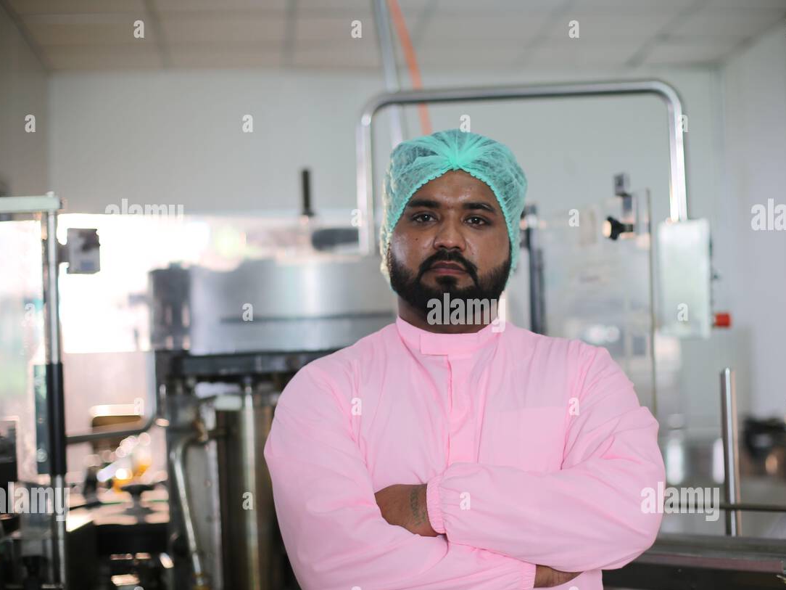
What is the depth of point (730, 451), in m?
1.334
